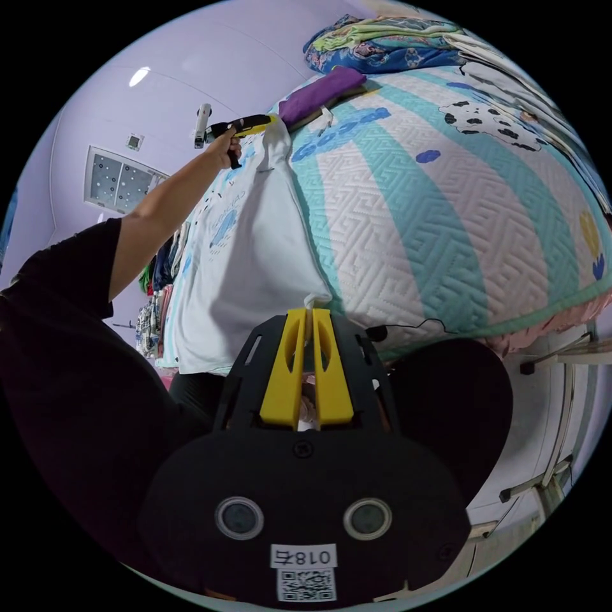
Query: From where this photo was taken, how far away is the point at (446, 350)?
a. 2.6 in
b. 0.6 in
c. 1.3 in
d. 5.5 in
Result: d.
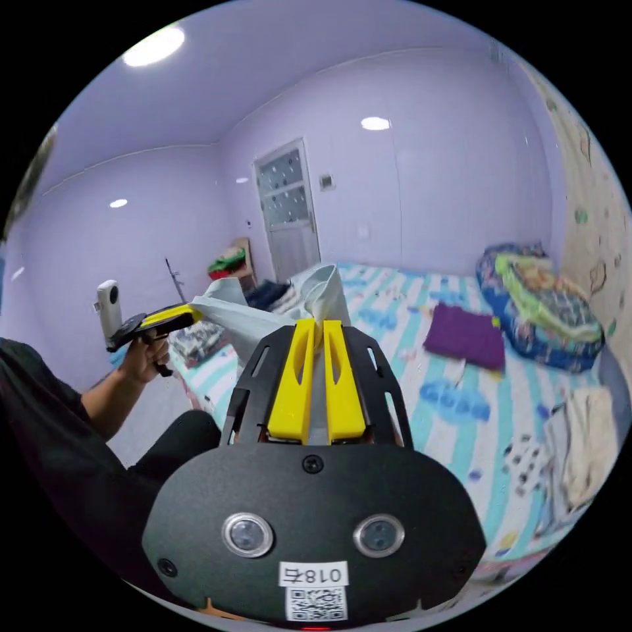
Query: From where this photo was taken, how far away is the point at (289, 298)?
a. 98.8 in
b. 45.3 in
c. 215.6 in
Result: b.
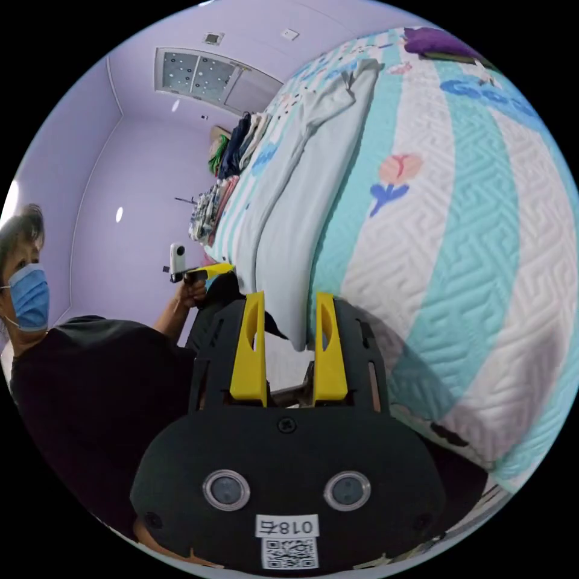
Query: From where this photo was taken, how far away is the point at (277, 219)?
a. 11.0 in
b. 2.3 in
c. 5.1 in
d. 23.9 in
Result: a.
